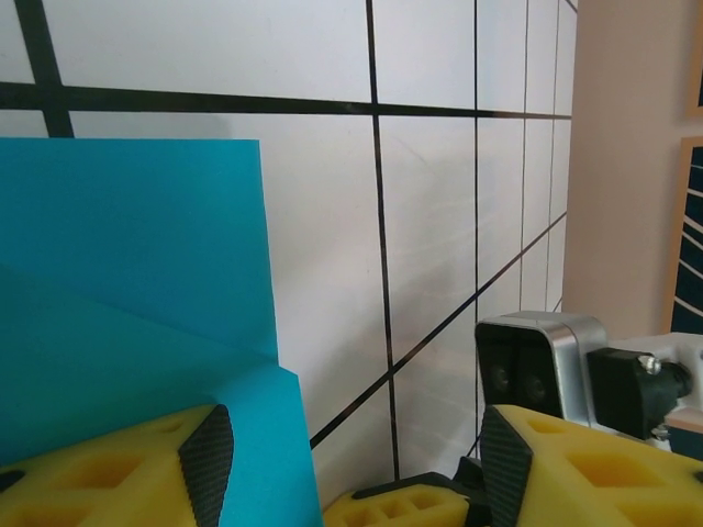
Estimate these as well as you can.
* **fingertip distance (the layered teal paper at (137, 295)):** 5cm.
